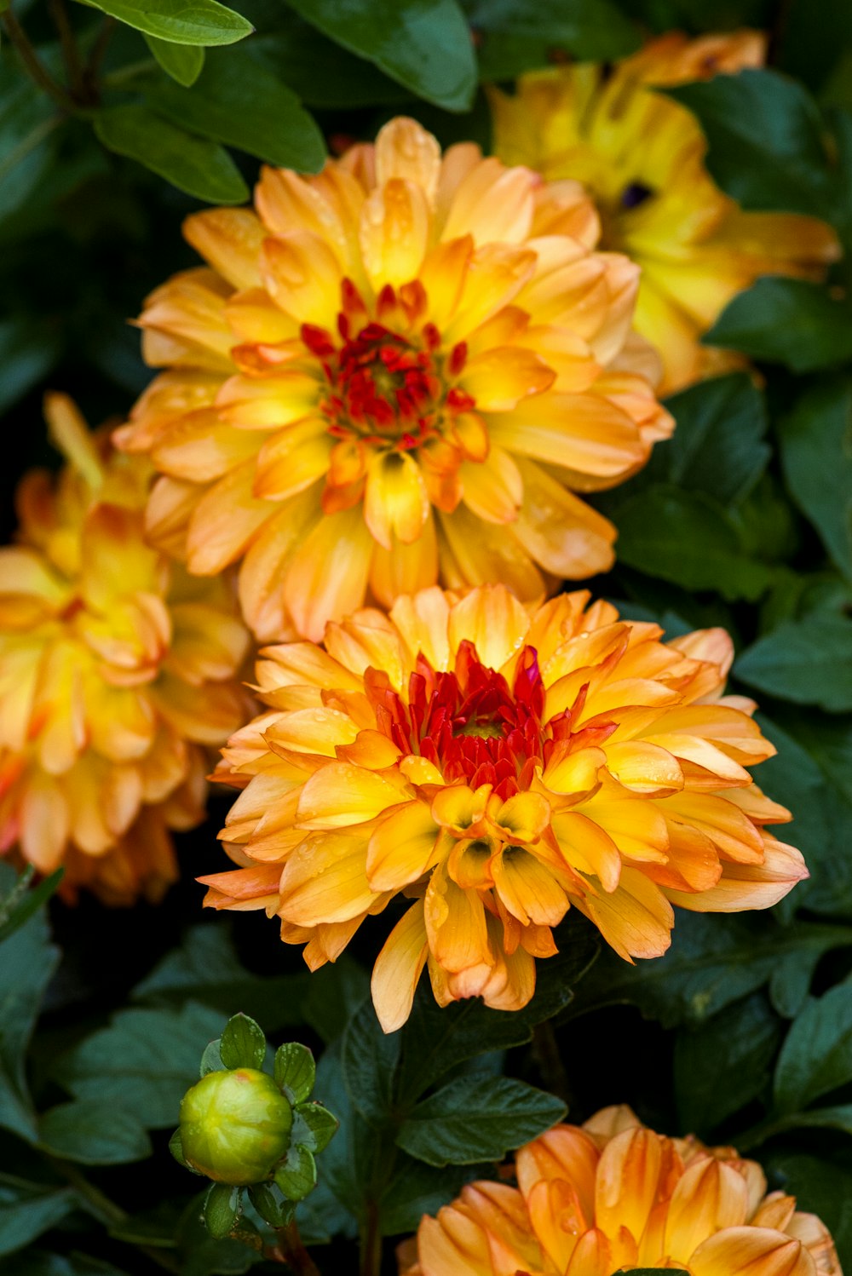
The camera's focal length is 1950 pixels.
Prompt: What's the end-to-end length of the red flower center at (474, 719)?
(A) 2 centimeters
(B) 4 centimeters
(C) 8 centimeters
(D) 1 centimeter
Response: (B) 4 centimeters

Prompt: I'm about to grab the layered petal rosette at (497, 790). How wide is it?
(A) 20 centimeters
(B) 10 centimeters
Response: (B) 10 centimeters

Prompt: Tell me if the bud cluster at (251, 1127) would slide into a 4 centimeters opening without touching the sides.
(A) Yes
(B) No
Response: (A) Yes

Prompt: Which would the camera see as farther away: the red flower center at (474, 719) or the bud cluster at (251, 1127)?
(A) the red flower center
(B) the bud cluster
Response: (A) the red flower center

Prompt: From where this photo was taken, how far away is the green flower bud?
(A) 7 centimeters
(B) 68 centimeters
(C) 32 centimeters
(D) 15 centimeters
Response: (C) 32 centimeters

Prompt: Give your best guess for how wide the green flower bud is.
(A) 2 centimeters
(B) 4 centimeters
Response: (A) 2 centimeters

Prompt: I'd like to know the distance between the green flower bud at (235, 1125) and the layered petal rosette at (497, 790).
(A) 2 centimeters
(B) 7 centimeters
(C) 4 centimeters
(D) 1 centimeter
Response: (B) 7 centimeters

